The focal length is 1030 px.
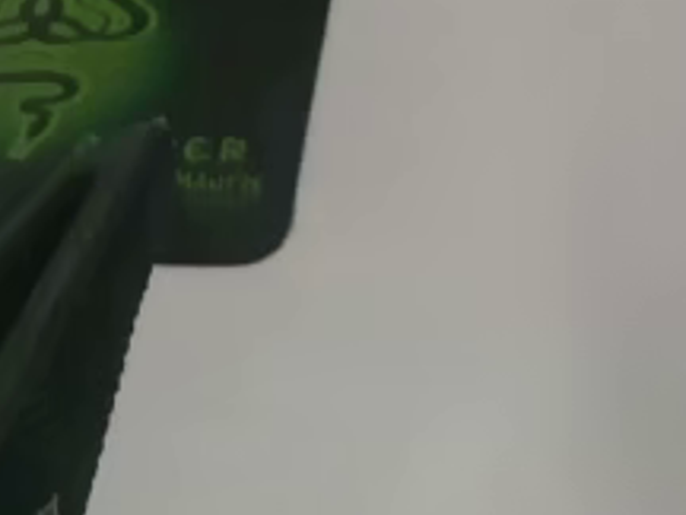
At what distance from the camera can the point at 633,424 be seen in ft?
1.091

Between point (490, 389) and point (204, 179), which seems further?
point (204, 179)

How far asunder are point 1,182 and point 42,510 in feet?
1.182

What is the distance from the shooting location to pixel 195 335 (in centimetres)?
37.5

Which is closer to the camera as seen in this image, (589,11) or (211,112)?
(211,112)

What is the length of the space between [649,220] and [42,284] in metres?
0.326

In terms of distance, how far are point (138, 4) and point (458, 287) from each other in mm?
235

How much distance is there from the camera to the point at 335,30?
0.487 metres

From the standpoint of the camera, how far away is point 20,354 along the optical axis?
0.092 m

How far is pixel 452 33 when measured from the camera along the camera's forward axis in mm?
479

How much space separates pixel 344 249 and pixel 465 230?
1.84 inches

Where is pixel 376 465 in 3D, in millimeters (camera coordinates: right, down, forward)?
(12, 66, 333)

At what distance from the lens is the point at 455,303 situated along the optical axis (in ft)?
1.224

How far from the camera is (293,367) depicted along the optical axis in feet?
1.188

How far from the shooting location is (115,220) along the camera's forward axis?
109 mm

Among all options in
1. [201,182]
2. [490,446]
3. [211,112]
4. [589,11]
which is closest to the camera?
[490,446]

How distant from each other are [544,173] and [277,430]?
0.153 meters

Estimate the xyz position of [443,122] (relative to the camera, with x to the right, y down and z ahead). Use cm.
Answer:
(4.4, -5.8, 43.8)

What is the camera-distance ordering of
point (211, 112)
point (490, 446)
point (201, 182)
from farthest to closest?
point (211, 112)
point (201, 182)
point (490, 446)

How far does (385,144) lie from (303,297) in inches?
3.39

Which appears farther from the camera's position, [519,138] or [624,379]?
[519,138]

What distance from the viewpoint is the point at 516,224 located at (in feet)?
1.297

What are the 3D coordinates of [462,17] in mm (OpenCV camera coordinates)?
(58, -115, 486)
